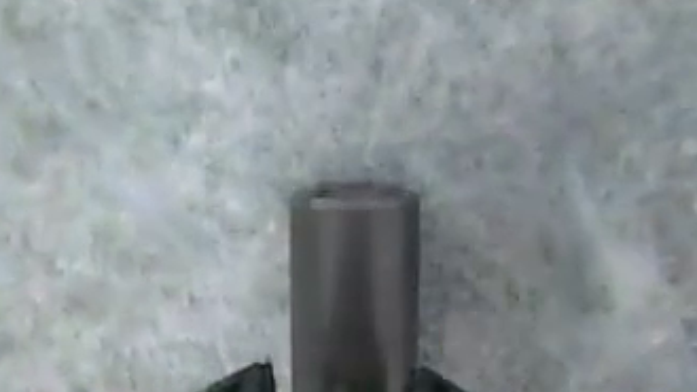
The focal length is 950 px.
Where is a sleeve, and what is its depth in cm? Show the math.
Location: (354, 289)
Edges: (291, 313), (418, 313)
Size in pixels = 418 - 291 = 127 px
Real size ≈ 1.7 cm
Depth = focal length · real size / size in pixels = 950 · 1.7 / 127 = 12.7 cm
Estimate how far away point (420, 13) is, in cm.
13.4
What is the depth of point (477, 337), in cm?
14.1
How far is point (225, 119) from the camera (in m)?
0.137
